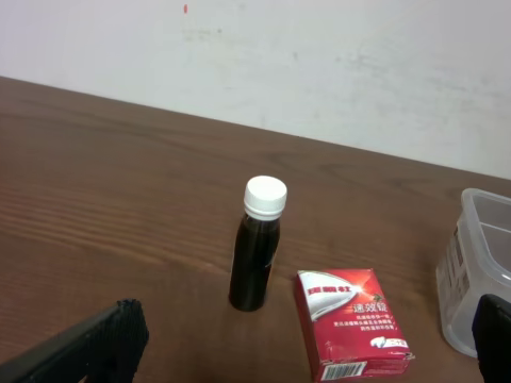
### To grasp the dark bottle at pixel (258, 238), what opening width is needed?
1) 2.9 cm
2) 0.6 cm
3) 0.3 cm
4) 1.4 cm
1)

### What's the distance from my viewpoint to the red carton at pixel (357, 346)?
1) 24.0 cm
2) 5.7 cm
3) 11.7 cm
1)

